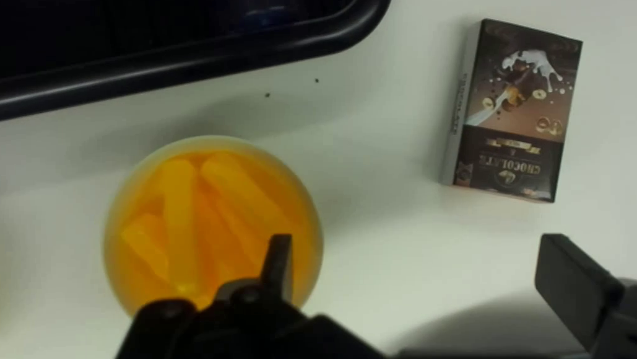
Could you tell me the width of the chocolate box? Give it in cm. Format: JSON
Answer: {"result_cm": 5.3}
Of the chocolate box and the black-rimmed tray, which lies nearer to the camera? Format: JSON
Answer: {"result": "black-rimmed tray"}
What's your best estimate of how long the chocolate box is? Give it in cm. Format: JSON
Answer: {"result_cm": 7.6}
